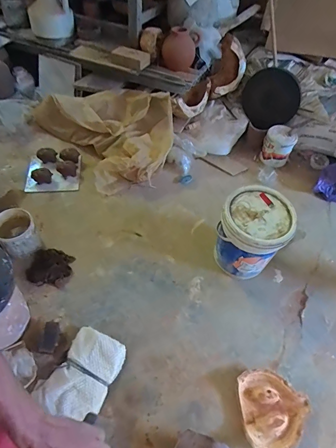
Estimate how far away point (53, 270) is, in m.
1.49
